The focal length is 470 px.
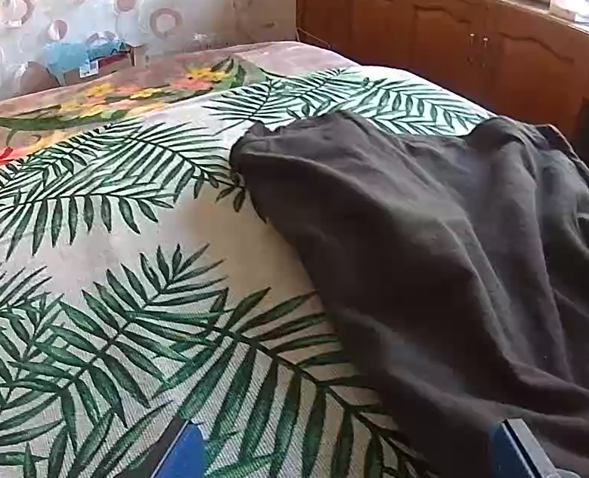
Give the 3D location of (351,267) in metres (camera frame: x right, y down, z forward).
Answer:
(0.022, 0.011, 0.182)

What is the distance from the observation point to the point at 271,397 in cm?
15.5

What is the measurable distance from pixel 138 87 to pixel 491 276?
1.163m

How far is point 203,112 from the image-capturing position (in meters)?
0.350

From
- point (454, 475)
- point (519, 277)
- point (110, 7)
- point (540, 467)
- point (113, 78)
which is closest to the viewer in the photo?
point (540, 467)

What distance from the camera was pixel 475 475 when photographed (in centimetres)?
11.4

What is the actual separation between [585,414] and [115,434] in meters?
0.161

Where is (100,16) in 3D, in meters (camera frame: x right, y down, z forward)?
(-0.781, -0.907, 1.614)

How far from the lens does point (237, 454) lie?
13.8 centimetres

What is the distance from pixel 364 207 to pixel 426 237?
3.0cm

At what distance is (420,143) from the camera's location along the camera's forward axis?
0.276 m

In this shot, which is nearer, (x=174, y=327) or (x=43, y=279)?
(x=174, y=327)

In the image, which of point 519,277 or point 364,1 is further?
point 364,1

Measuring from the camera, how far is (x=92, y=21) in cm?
160.9

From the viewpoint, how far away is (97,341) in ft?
0.580

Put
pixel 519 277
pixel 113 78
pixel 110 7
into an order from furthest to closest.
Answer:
1. pixel 110 7
2. pixel 113 78
3. pixel 519 277

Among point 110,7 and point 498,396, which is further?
point 110,7

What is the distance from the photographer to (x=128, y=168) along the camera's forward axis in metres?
0.286

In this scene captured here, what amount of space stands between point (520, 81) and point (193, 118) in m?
1.195

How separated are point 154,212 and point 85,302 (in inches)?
2.68

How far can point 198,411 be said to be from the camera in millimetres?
151

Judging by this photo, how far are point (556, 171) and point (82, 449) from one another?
0.284m

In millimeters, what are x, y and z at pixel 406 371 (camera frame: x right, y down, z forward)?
(36, 43, 146)
